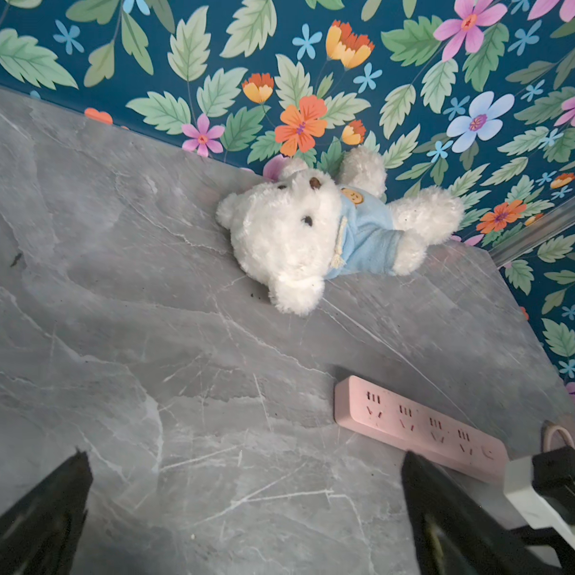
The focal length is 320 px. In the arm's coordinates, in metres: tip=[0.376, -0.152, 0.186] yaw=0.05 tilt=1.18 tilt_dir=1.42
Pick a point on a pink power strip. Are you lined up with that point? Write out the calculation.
Pink power strip: at (374, 412)
Going straight down, the gripper lands at: (138, 519)
Gap right in the picture ≈ 0.204 m
Gap up in the picture ≈ 0.087 m
Picture right, in the arm's axes = (cos(yaw), sin(yaw)) = (cos(0.05), sin(0.05)) = (0.999, 0.050)
Picture up, in the arm's axes = (-sin(yaw), cos(yaw)) = (-0.050, 0.999)
Move = gap right × picture right + gap up × picture up = 0.204 × (0.999, 0.050) + 0.087 × (-0.050, 0.999) = (0.199, 0.097) m
Goal = tip + move = (0.376, -0.152) + (0.199, 0.097) = (0.575, -0.055) m
Distance to move = √(0.199² + 0.097²) = 0.221 m
Lined up (within 0.02 m)? 0.221 ≥ 0.02, so no
